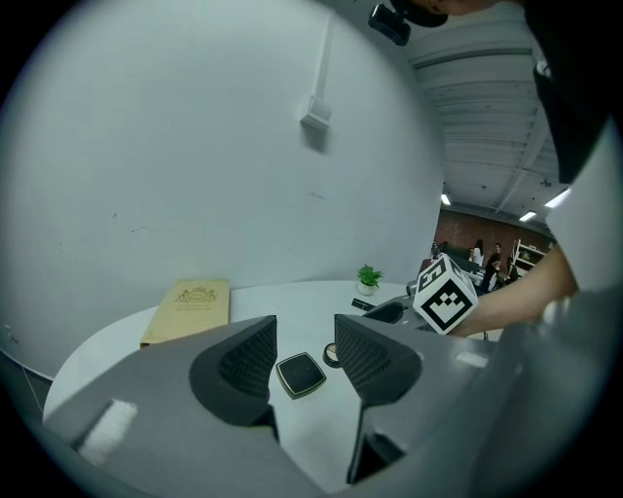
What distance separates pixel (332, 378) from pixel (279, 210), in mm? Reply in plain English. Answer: The segment joining pixel (332, 378) and pixel (279, 210) has a length of 435mm.
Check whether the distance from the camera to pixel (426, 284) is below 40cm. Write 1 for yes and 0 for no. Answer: 1
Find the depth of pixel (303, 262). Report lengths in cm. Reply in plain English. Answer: The depth of pixel (303, 262) is 53.6cm.
